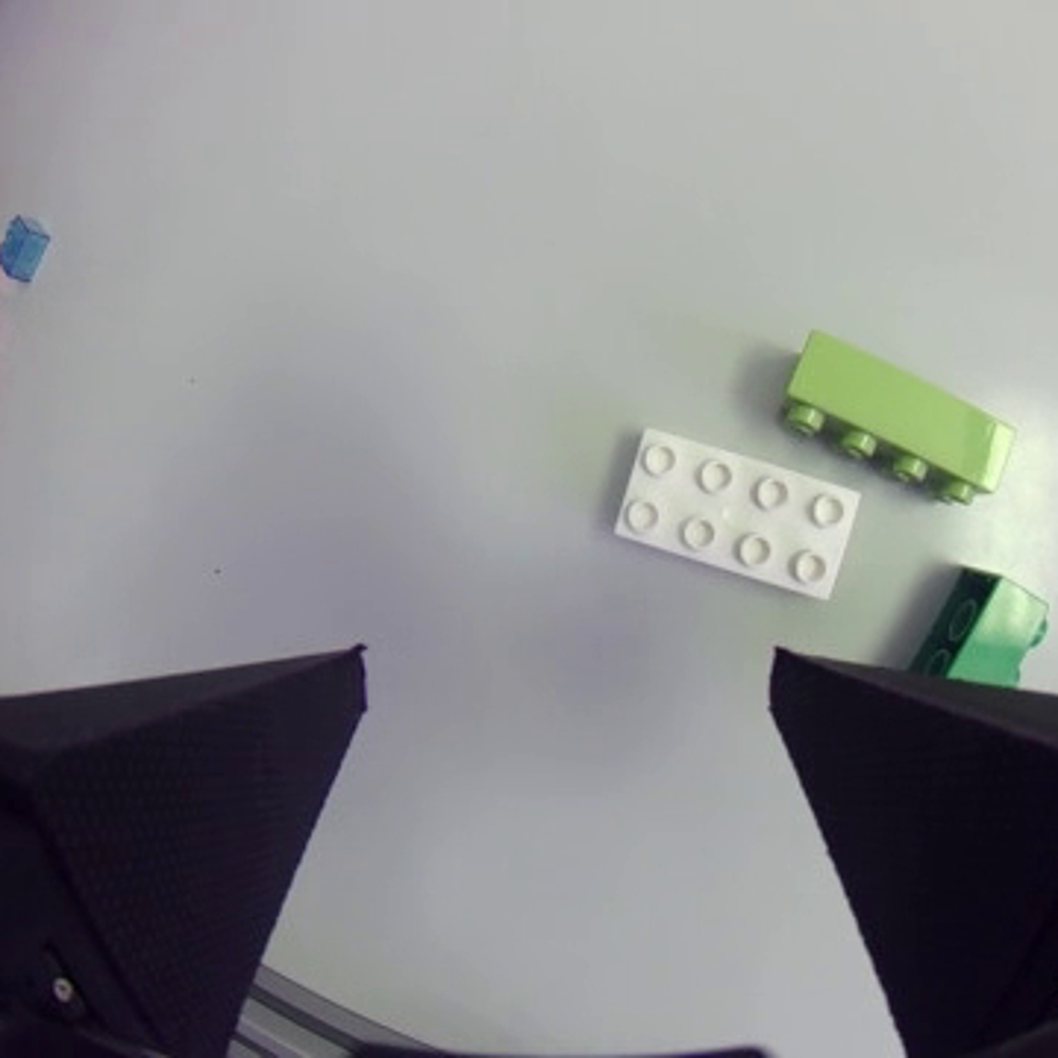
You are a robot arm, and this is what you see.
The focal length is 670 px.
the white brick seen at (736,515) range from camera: 7.0 inches
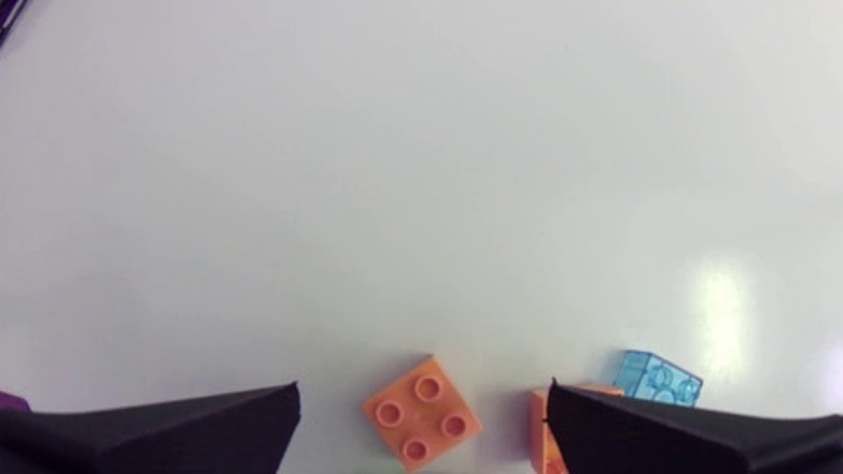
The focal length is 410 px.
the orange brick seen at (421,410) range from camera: 5.5 inches
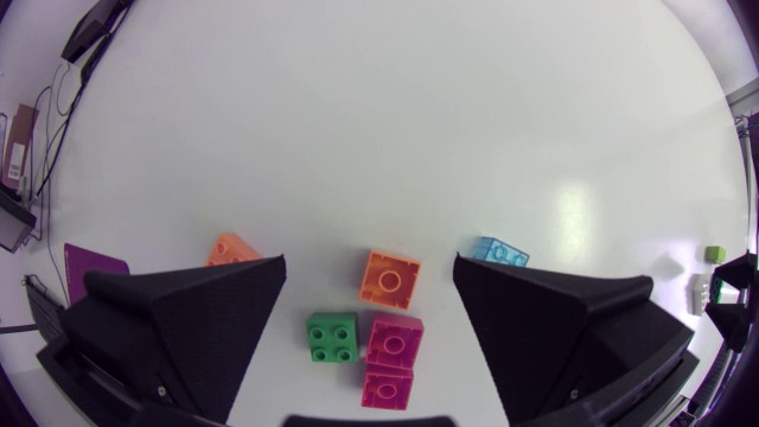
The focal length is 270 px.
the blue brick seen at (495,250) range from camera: 6.0 inches
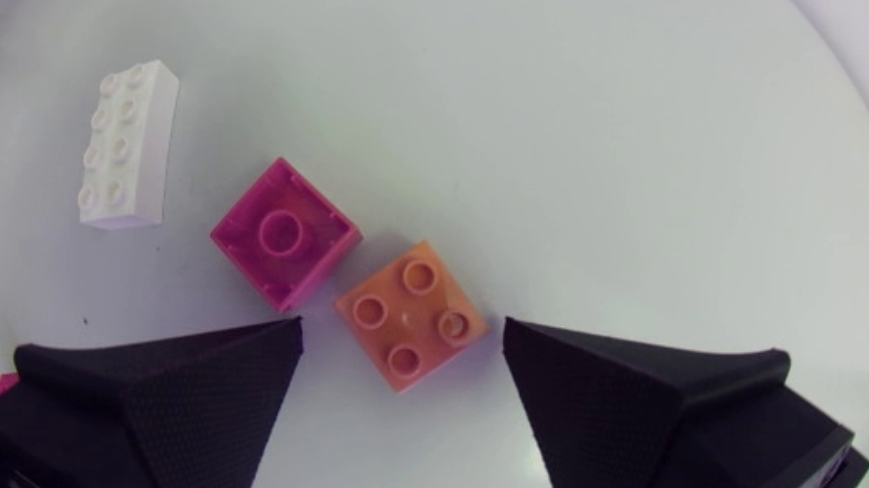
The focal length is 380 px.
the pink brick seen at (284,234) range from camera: 4.2 inches
